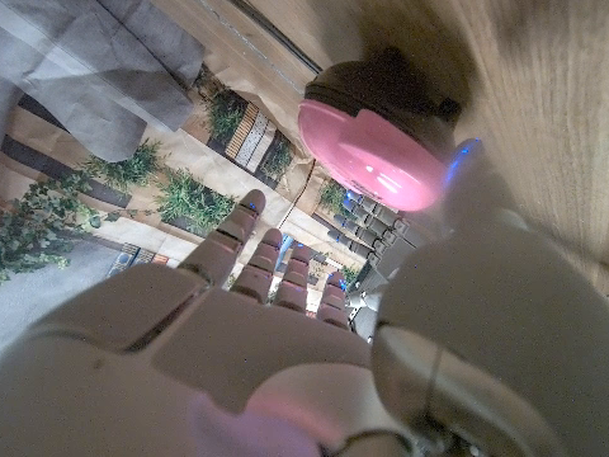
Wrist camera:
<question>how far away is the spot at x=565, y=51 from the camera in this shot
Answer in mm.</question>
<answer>103 mm</answer>
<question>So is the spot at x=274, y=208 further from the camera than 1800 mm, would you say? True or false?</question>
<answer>false</answer>
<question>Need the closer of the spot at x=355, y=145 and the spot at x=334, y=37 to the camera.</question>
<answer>the spot at x=355, y=145</answer>
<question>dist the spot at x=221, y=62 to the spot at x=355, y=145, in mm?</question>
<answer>535 mm</answer>
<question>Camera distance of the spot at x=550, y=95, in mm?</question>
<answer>127 mm</answer>
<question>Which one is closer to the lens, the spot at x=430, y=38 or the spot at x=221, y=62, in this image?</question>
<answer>the spot at x=430, y=38</answer>
